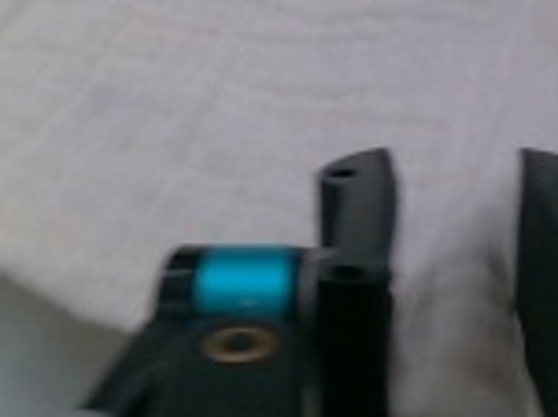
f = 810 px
**Question:** What distance is pixel (27, 219) from the camera at?
**Answer:** 0.157 m

**Question:** How much distance separates the camera from pixel (504, 370)?
**Answer:** 0.127 m

**Question:** Is it pixel (138, 31) or pixel (230, 271) that's farther from the camera?
**Answer:** Pixel (138, 31)

**Question:** Find the distance between pixel (445, 193) and the camera.
**Answer:** 0.160 m

